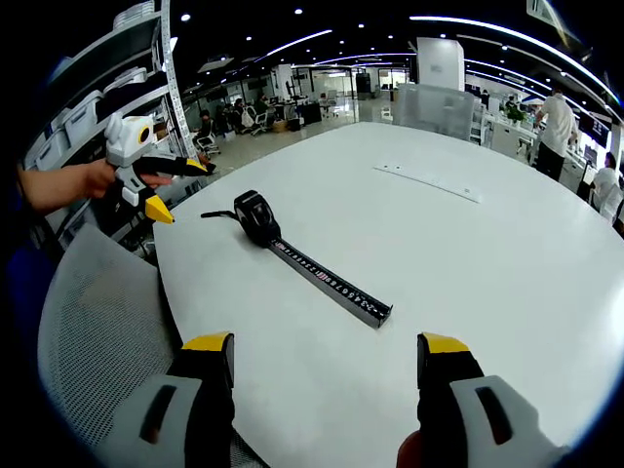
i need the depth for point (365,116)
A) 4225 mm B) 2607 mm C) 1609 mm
A)
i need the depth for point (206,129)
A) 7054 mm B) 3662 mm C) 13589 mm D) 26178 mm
B)
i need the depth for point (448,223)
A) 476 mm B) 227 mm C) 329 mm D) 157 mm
C)
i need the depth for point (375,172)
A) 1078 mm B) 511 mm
B)
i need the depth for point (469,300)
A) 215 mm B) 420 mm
A)
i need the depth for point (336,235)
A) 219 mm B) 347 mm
B)
